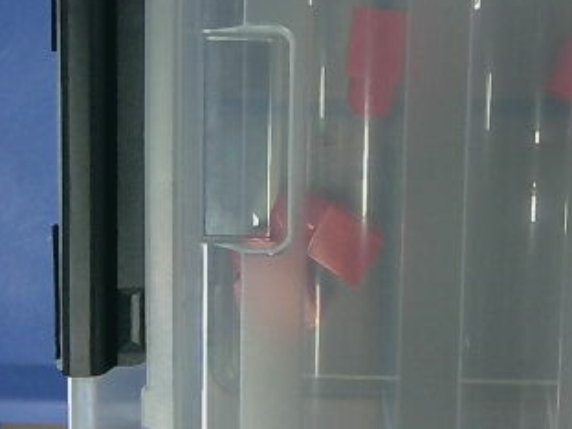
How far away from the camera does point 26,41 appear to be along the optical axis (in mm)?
477

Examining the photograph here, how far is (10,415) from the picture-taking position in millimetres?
501

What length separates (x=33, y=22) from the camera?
47.4 centimetres

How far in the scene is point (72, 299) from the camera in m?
0.319

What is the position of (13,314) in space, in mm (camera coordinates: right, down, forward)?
(-156, 57, 507)

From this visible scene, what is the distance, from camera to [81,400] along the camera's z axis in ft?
1.080

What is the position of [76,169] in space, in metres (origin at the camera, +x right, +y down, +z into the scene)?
(-0.075, -0.016, 0.310)

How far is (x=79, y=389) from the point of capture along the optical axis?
0.328 metres

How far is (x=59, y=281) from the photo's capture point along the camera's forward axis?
1.054 ft

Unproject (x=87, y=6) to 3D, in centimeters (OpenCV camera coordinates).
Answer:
(-7.0, -7.3, 29.9)

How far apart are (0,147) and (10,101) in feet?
0.088

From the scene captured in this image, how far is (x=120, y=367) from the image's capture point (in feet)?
1.077

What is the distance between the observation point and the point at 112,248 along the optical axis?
12.55 inches
